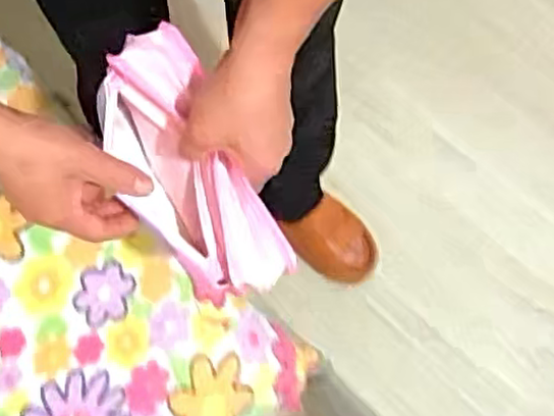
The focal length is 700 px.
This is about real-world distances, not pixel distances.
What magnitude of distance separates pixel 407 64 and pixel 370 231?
38.0cm

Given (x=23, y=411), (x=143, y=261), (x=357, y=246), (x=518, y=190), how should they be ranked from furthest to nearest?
(x=518, y=190)
(x=357, y=246)
(x=143, y=261)
(x=23, y=411)

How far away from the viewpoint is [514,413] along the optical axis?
44.90 inches

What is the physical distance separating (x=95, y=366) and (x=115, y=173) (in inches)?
11.36

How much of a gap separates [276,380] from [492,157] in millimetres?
816

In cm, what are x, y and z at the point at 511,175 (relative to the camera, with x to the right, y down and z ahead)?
(43.6, -6.2, 135.9)

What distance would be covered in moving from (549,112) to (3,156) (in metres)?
1.211

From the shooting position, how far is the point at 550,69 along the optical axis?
1420mm

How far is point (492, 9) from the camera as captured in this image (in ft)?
4.722

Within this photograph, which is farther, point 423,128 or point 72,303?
point 423,128

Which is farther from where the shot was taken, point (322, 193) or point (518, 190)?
point (518, 190)

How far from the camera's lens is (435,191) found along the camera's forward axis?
52.16 inches

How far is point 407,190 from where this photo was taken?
1.311 m

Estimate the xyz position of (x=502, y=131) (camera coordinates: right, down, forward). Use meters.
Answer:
(0.430, -0.149, 1.388)

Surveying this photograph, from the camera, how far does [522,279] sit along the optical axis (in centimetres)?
126.4

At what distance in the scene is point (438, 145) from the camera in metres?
1.366

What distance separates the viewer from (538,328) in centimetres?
121.1

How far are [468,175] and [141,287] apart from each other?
82.8 cm

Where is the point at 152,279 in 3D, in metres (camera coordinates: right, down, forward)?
(-0.129, 0.074, 0.716)

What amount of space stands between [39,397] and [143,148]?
0.286m

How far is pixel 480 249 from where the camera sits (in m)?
1.297

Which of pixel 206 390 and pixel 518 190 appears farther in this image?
pixel 518 190

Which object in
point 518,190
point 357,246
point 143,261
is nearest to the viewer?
point 143,261
